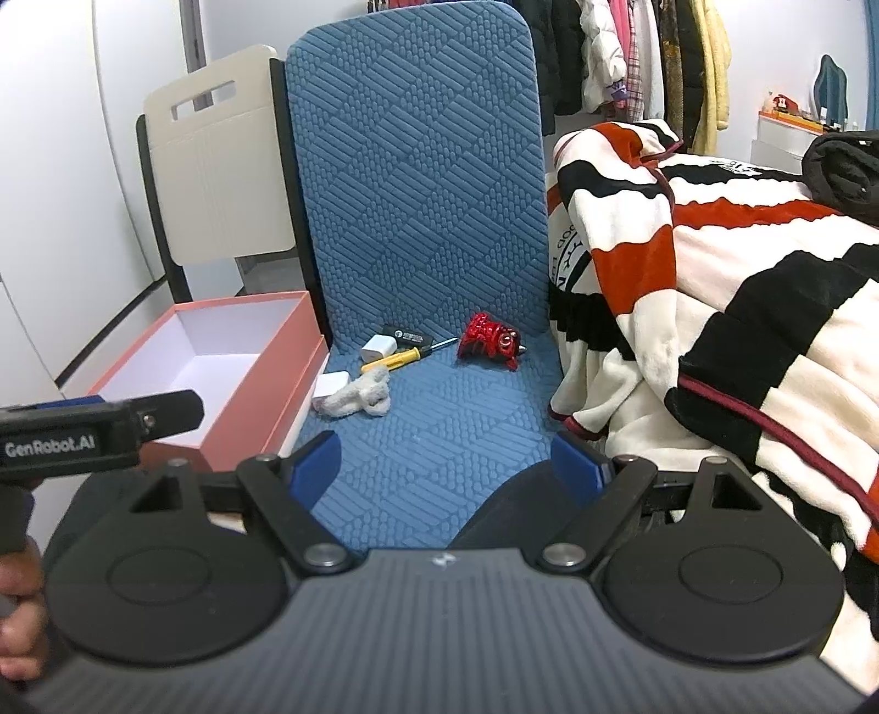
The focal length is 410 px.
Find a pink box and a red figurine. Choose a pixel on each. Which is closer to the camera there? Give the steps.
Pink box: at (251, 397), depth ≈ 47.1 cm
Red figurine: at (495, 340), depth ≈ 58.7 cm
Compare the depths: 47.1 < 58.7
Closer: pink box
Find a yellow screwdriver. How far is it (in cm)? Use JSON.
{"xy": [416, 353], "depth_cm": 62.7}
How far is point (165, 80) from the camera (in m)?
0.680
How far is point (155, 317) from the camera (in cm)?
82.2
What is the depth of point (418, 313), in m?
0.624
